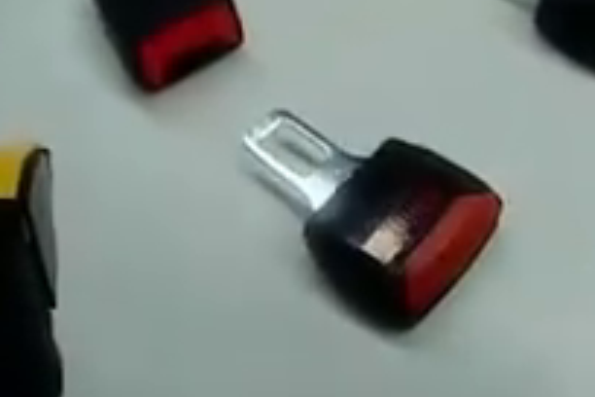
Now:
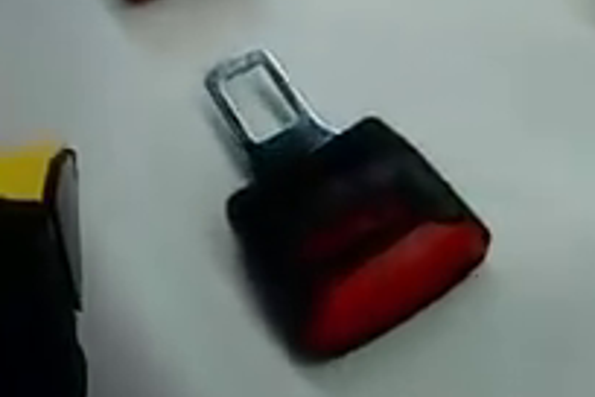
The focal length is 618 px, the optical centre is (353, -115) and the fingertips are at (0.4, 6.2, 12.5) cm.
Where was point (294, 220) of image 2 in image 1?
[364, 222]
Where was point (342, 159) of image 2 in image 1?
[381, 174]
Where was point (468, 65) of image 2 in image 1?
[437, 92]
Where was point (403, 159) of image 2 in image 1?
[431, 162]
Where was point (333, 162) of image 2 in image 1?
[379, 175]
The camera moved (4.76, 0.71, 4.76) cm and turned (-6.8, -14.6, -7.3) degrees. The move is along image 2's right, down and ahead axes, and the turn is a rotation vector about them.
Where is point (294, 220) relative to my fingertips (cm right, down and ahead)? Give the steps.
Same point in image 1: (364, 222)
Lens distortion: significant, but it mostly cancels in the depth
With the camera's turn undone = (364, 222) rotated by (6.8, 14.6, 7.3) degrees = (482, 149)
Disparity in x = 482 - 294 = 188 px
Pixels from centre = 482 - 353 = 129 px
Depth = (focal length × move right - pixels from centre × move ahead) / disparity = (618 × 4.76 - 129 × 4.76) / 188 = (2941.68 - 614.04) / 188 = 2327.64 / 188 = 12.4 cm
Right of the camera ≈ -1.3 cm
Down from the camera ≈ 7.5 cm
Offset = (right, down, depth) - fingertips = (-1.3, 7.5, 12.4) - (0.4, 6.2, 12.5) = (-1.7, 1.3, -0.1) cm
Between the fingers? maybe
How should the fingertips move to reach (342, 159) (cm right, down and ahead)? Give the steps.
Same point in image 1: (381, 174)
Lens distortion: significant, but it mostly cancels in the depth
With the camera's turn undone = (381, 174) rotated by (6.8, 14.6, 7.3) degrees = (506, 109)
Disparity in x = 506 - 342 = 164 px
Pixels from centre = 506 - 353 = 153 px
Depth = (focal length × move right - pixels from centre × move ahead) / disparity = (618 × 4.76 - 153 × 4.76) / 164 = (2941.68 - 728.28) / 164 = 2213.4 / 164 = 13.5 cm
Right of the camera ≈ -0.3 cm
Down from the camera ≈ 6.4 cm
Offset = (right, down, depth) - fingertips = (-0.3, 6.4, 13.5) - (0.4, 6.2, 12.5) = (-0.7, 0.2, 1.0) cm
Between the fingers? maybe
